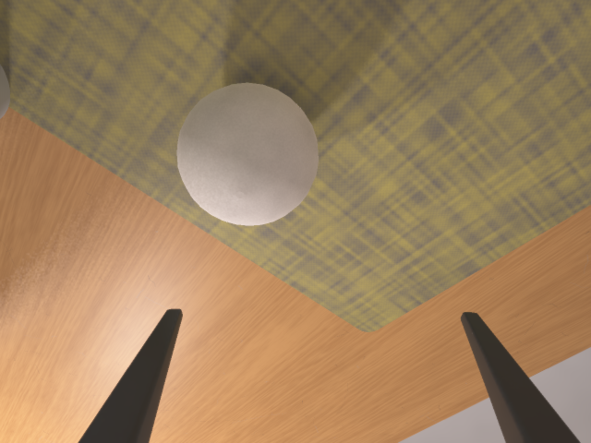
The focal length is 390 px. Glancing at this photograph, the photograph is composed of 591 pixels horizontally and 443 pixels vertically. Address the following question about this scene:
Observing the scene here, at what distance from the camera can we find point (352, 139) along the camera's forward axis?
0.217m

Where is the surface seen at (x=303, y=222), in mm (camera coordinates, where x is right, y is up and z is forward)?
(5, -1, 254)

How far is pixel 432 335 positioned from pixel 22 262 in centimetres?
32.1

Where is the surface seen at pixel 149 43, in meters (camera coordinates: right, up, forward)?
(-0.071, 0.086, 0.189)

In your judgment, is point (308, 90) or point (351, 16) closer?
point (351, 16)

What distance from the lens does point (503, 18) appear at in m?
0.179

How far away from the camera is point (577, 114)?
0.206m

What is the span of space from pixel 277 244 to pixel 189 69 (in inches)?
4.81

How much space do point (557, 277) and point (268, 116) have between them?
9.75 inches

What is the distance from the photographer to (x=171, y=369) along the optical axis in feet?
1.191

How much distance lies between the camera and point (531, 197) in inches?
9.36

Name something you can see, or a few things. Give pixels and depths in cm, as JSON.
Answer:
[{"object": "ball", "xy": [247, 154], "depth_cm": 15.4}]

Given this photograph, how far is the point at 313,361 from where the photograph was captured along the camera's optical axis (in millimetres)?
350

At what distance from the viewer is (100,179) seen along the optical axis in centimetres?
23.7

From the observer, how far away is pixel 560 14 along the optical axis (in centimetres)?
17.7

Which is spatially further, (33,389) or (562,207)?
(33,389)

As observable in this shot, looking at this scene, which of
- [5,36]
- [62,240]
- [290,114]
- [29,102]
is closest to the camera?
[290,114]

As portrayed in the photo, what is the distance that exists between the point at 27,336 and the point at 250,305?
0.202 metres
